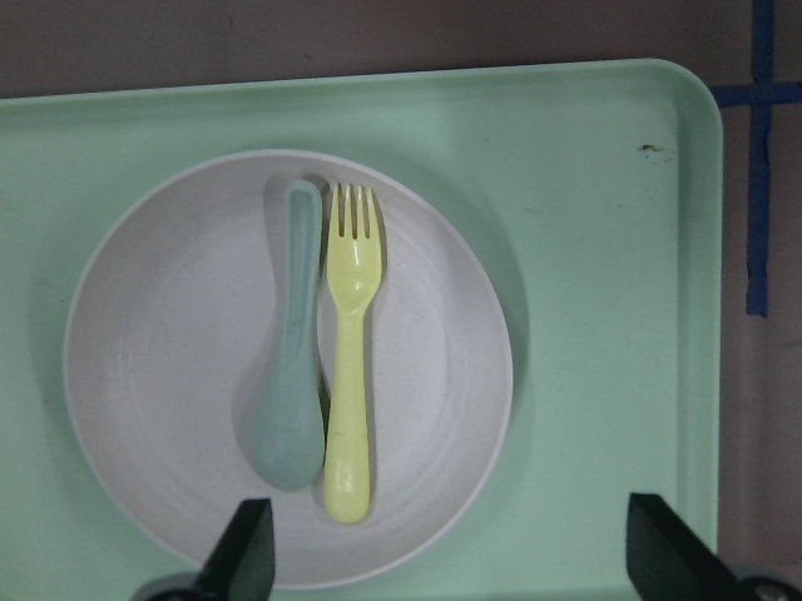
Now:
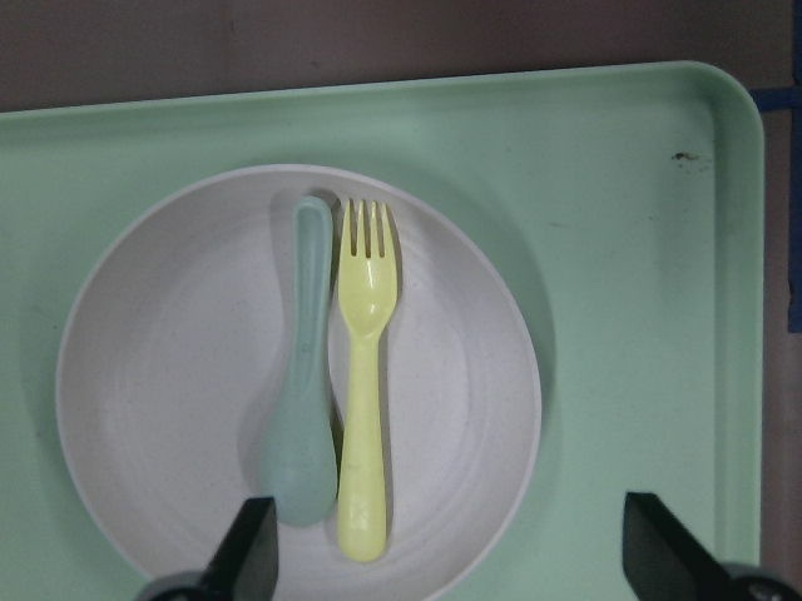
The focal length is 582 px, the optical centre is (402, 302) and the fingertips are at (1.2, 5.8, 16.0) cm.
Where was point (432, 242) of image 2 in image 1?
[415, 225]
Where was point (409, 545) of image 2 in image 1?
[390, 507]
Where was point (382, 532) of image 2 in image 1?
[366, 495]
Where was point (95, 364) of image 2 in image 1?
[100, 335]
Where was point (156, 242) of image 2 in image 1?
[157, 221]
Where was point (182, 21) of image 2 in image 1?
[183, 15]
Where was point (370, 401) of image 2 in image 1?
[355, 372]
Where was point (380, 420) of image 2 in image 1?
[365, 391]
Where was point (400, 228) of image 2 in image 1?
[384, 211]
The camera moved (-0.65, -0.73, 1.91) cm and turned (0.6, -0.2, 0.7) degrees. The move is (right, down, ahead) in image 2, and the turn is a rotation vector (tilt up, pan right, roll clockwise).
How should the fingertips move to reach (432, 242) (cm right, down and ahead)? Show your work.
Same point in image 1: (415, 225)
Lens distortion: small
Corrected for the turn = (415, 225) rotated by (-0.6, 0.2, -0.7) degrees = (416, 231)
Disparity in x = 416 − 432 = -16 px
Pixels from centre = 416 − 402 = 14 px
Depth = (focal length × move right − pixels from centre × move ahead) / disparity = (582 × (-0.65) − 14 × 1.91) / (-16) = (-378.3 − 26.74) / (-16) = -405.04 / (-16) = 25.3 cm
Right of the camera = (x − centre x) × depth / focal length = (432 − 402) × 25.3 / 582 = 1.3 cm
Down from the camera = (y − centre y) × depth / focal length = (242 − 302) × 25.3 / 582 = -2.6 cm
From the fingertips = (right, down, depth) − fingertips = (1.3, -2.6, 25.3) − (1.2, 5.8, 16.0) = (0.1, -8.4, 9.3) cm
Between the fingers? no
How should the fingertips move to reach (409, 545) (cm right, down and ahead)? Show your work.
Same point in image 1: (390, 507)
Lens distortion: small
Corrected for the turn = (390, 507) rotated by (-0.6, 0.2, -0.7) degrees = (395, 514)
Disparity in y = 514 − 545 = -31 px
Pixels from centre = 514 − 302 = 212 px
Depth = (focal length × move down − pixels from centre × move ahead) / disparity = (582 × (-0.73) − 212 × 1.91) / (-31) = (-424.86 − 404.92) / (-31) = -829.78 / (-31) = 26.8 cm
Right of the camera = (x − centre x) × depth / focal length = (409 − 402) × 26.8 / 582 = 0.3 cm
Down from the camera = (y − centre y) × depth / focal length = (545 − 302) × 26.8 / 582 = 11.2 cm
From the fingertips = (right, down, depth) − fingertips = (0.3, 11.2, 26.8) − (1.2, 5.8, 16.0) = (-0.9, 5.4, 10.8) cm
Between the fingers? no
